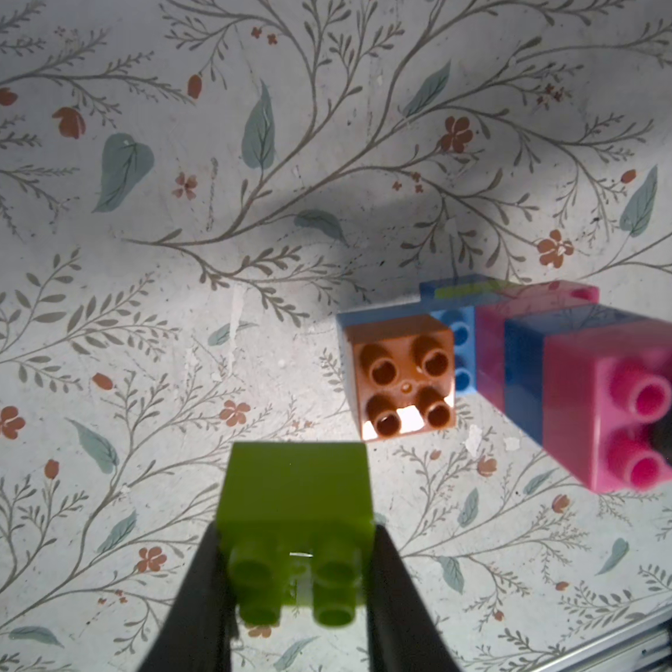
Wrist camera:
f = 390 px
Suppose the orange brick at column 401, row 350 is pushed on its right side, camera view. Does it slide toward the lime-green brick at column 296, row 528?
Yes
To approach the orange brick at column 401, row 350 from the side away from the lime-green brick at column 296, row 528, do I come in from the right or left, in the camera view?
Right
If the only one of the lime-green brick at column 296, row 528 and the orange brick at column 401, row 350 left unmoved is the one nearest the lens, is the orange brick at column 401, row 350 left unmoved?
No
